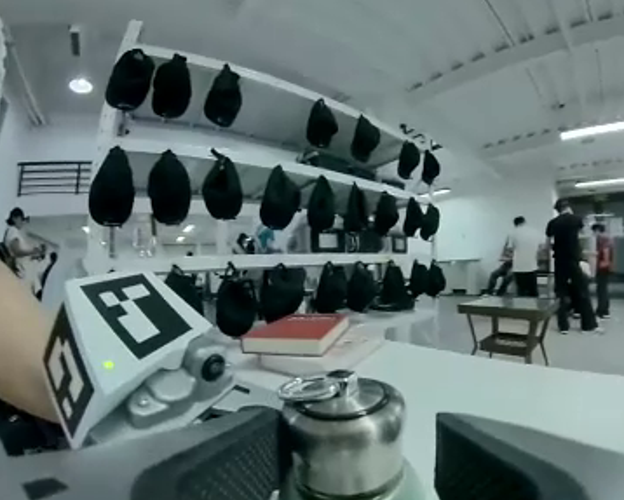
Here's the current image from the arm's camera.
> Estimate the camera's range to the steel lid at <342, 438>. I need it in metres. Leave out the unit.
0.08
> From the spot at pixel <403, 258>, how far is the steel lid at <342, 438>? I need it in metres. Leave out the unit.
1.62
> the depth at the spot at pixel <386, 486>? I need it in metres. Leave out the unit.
0.08
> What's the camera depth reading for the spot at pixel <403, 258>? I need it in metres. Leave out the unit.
1.60
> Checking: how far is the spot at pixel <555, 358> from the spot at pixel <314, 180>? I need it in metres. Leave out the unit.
2.68
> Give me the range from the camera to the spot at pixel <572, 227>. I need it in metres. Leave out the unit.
2.24
